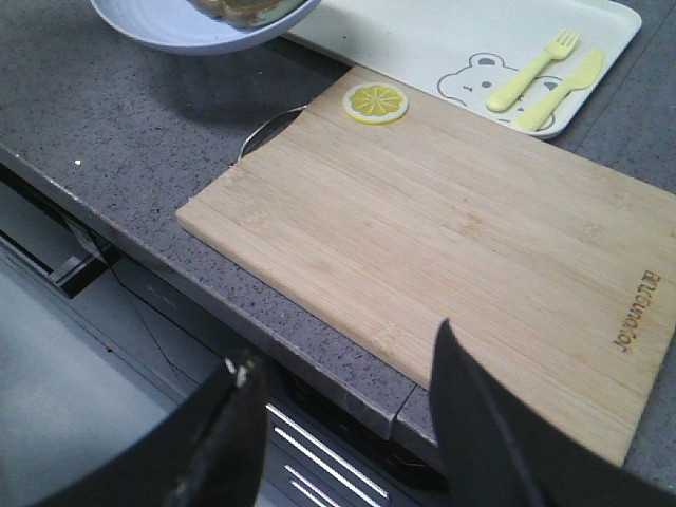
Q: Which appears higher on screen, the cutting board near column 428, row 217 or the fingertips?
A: the cutting board near column 428, row 217
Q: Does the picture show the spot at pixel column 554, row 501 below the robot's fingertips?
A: yes
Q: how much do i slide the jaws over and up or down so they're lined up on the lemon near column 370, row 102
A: right 2.6 cm, up 2.4 cm
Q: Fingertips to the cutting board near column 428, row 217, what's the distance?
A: ~28.2 cm
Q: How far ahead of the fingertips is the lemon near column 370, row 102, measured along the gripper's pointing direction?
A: ~37.8 cm
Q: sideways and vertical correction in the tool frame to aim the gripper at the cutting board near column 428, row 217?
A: right 6.4 cm, down 4.8 cm
